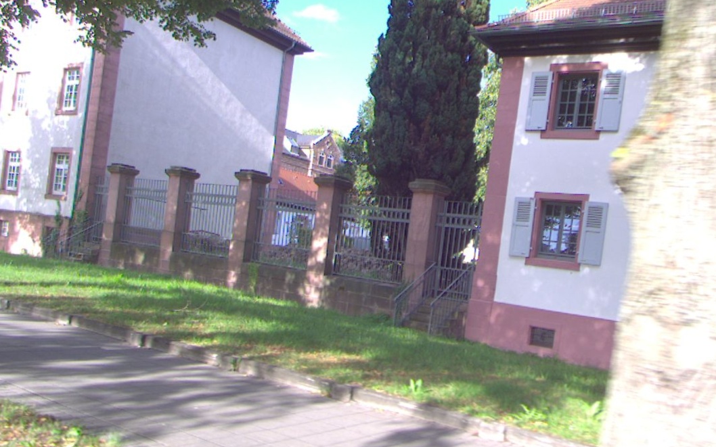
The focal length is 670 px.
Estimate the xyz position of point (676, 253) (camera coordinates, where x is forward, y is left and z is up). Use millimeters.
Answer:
(1802, -905, -79)

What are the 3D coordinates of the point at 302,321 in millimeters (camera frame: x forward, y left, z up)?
(12908, 1038, -1817)

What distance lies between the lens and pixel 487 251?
1611 cm

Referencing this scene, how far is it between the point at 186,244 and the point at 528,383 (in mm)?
17548

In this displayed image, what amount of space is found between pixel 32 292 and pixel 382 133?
9.45 metres

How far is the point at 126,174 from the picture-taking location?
26204 millimetres

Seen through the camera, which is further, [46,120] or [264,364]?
[46,120]

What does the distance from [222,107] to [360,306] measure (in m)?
16.6

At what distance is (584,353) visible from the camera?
14.2 metres

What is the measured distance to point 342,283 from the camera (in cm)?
1878

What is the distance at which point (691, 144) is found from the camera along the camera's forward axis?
1821 millimetres

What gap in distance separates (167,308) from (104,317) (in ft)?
6.54

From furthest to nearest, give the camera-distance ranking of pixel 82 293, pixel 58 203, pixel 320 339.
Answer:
1. pixel 58 203
2. pixel 82 293
3. pixel 320 339

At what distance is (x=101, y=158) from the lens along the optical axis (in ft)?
90.9

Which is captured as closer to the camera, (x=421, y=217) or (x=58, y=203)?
(x=421, y=217)

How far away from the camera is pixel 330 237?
63.6 feet

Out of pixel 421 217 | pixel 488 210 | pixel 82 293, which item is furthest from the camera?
pixel 421 217

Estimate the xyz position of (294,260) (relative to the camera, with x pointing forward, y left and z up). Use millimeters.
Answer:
(23629, 2155, -1271)

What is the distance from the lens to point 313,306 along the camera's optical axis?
17.6 meters

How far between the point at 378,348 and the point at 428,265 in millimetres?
7680

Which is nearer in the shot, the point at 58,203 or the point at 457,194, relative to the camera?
the point at 457,194

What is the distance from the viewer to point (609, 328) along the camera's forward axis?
13.9m

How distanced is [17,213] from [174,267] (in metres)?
10.8
